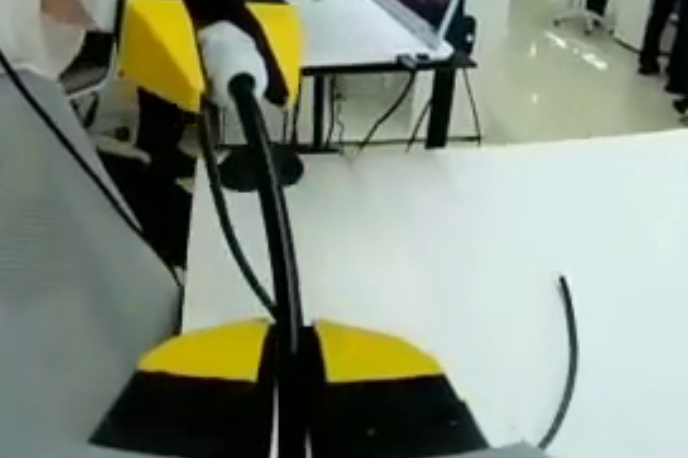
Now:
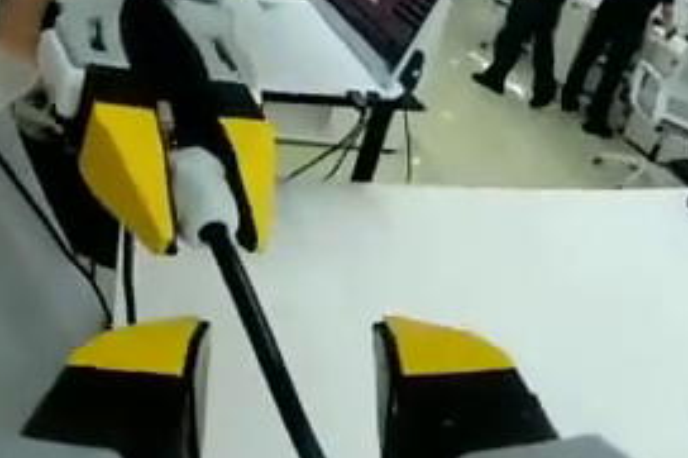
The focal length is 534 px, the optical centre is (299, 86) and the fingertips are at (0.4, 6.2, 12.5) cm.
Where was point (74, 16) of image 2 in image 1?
out of view
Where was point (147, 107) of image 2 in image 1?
out of view
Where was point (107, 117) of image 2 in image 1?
[141, 6]
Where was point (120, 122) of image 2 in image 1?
[153, 9]
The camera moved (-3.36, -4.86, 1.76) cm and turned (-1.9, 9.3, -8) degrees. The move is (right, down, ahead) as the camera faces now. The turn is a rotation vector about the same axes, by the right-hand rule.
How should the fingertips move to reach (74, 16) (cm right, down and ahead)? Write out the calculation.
In image 1: out of view, so can't triangulate
Depth by eye ≈ 19.2 cm
Right of the camera ≈ -8.7 cm
Down from the camera ≈ -2.7 cm
From the fingertips = (right, down, depth) - fingertips = (-8.7, -2.7, 19.2) - (0.4, 6.2, 12.5) = (-9.1, -8.9, 6.7) cm
If I closed now, would that point be between the fingertips? no
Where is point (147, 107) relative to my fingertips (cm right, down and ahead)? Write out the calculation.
In image 1: out of view, so can't triangulate
Depth by eye ≈ 17.0 cm
Right of the camera ≈ -5.0 cm
Down from the camera ≈ 0.7 cm
From the fingertips = (right, down, depth) - fingertips = (-5.0, 0.7, 17.0) - (0.4, 6.2, 12.5) = (-5.4, -5.5, 4.5) cm
If I closed now, would that point be between the fingertips? no
